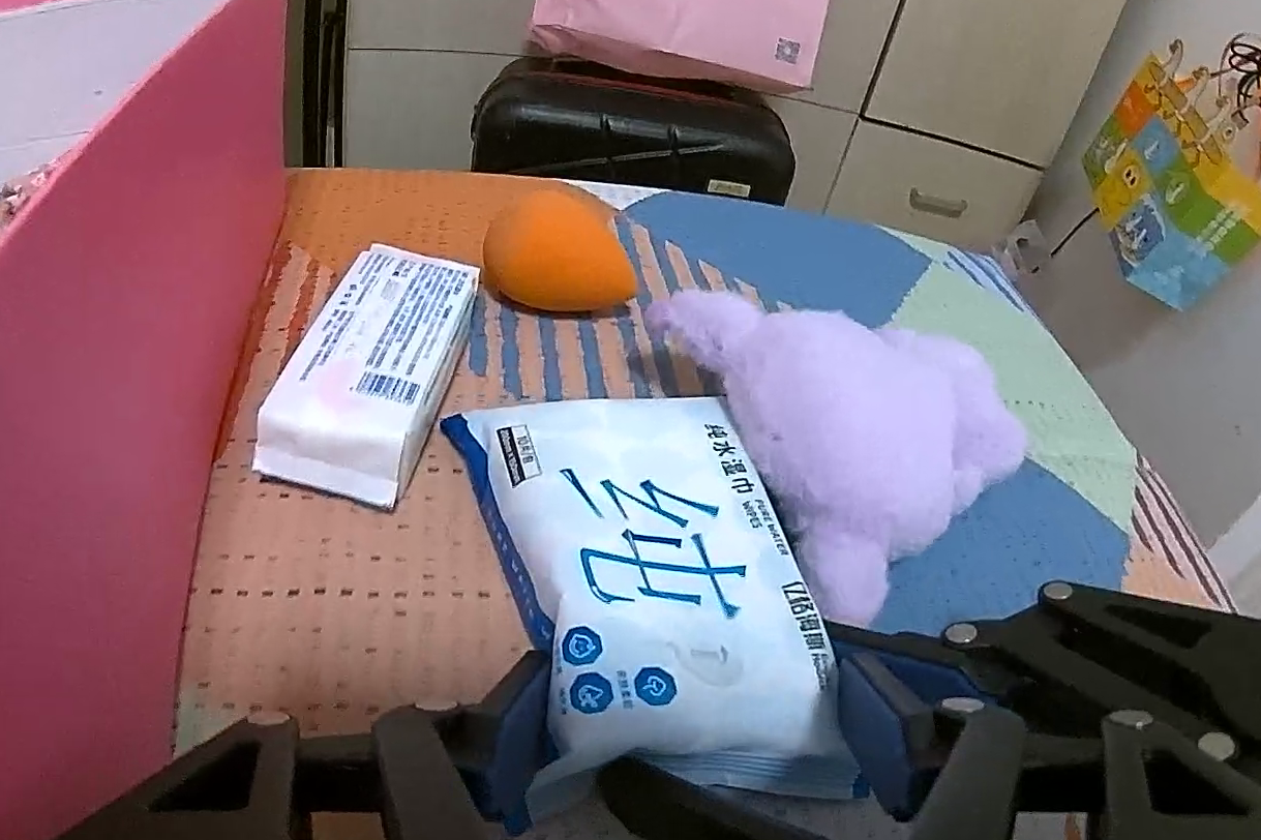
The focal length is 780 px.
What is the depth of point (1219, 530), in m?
0.724
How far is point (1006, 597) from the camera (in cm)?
21.8
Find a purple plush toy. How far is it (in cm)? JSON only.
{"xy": [851, 435], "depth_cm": 19.5}
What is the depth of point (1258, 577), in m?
0.761
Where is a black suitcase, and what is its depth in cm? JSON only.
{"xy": [634, 129], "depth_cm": 73.3}
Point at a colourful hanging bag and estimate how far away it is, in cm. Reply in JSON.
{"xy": [1182, 197], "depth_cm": 66.2}
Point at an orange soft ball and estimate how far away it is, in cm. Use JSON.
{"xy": [557, 253], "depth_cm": 23.6}
